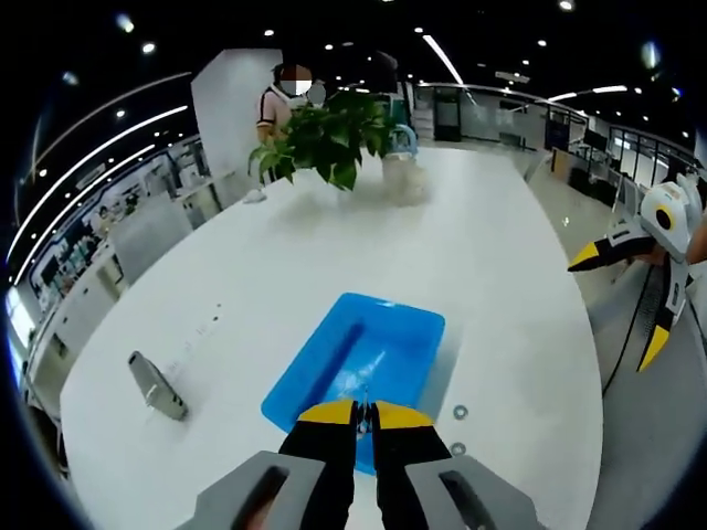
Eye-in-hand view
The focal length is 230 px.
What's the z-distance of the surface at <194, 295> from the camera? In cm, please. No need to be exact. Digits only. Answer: 40
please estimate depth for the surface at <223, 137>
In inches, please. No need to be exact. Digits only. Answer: 85
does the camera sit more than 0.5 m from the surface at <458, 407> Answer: No
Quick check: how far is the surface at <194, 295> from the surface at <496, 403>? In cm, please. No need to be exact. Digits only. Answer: 55
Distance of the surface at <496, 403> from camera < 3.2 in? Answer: No
